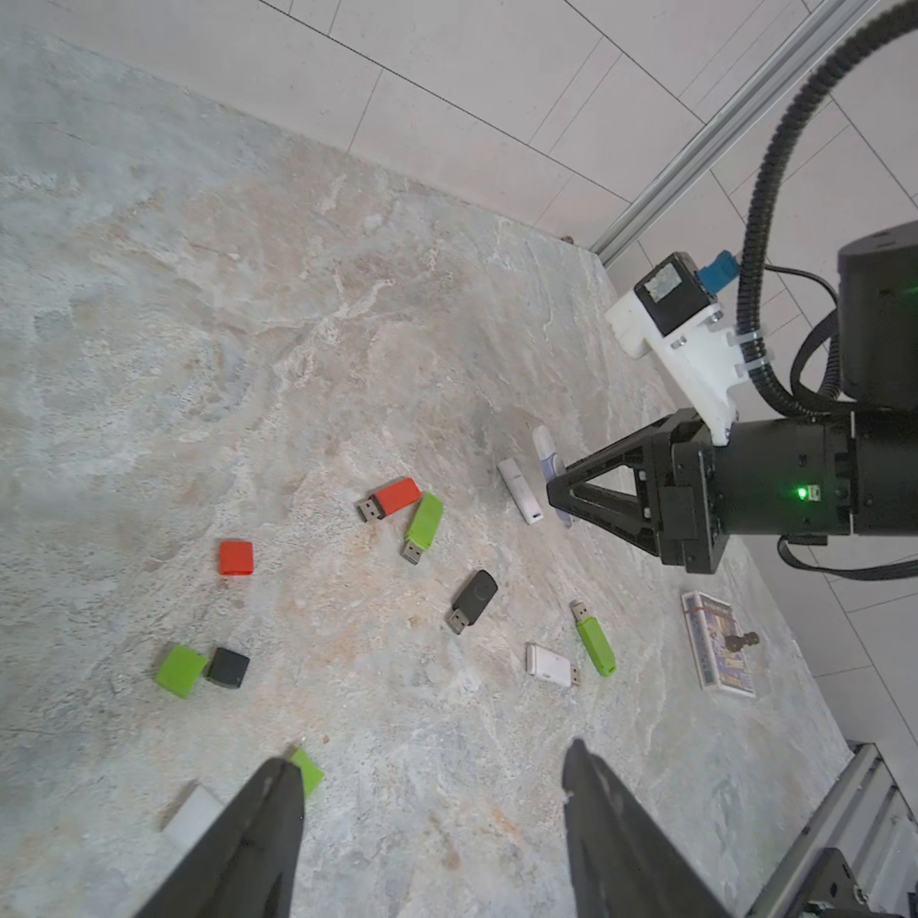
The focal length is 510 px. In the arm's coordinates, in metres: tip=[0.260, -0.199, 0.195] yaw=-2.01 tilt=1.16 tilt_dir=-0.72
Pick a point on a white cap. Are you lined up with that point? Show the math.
White cap: pixel (193, 815)
Going straight down, the gripper lands at: (203, 824)
Error right in the picture ≈ -0.006 m
Error up in the picture ≈ 0.003 m
Picture right, in the arm's axes = (cos(yaw), sin(yaw)) = (cos(-2.01), sin(-2.01)) = (-0.425, -0.905)
Picture up, in the arm's axes = (-sin(yaw), cos(yaw)) = (0.905, -0.425)
Move = error right × picture right + error up × picture up = -0.006 × (-0.425, -0.905) + 0.003 × (0.905, -0.425) = (0.005, 0.004) m
Goal = tip + move = (0.260, -0.199) + (0.005, 0.004) = (0.265, -0.195) m
Length of the move = √(0.005² + 0.004²) = 0.006 m
Lined up (within 0.02 m)? 0.006 < 0.02, so yes
